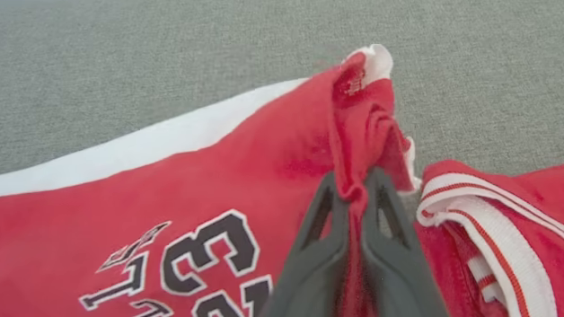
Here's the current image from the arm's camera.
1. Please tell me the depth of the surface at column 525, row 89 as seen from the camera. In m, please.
The camera is 0.236 m from the surface at column 525, row 89.
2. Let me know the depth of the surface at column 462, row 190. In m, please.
0.166 m, roughly.
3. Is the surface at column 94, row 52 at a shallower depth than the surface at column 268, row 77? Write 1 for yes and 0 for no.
0
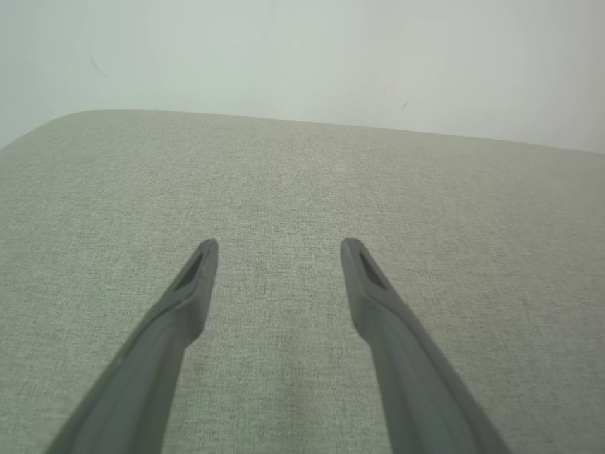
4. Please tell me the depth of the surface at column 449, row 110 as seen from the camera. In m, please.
The camera is 0.641 m from the surface at column 449, row 110.
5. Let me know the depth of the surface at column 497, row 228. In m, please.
0.269 m, roughly.
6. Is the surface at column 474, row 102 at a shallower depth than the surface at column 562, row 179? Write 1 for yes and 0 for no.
0
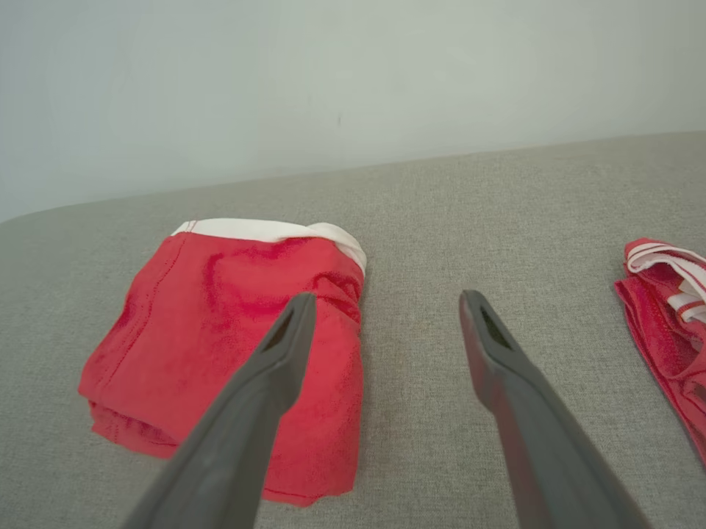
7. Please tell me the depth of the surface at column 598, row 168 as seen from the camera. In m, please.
The camera is 0.320 m from the surface at column 598, row 168.
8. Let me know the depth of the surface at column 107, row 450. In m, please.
0.234 m, roughly.
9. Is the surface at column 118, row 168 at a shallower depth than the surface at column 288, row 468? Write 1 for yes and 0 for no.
0
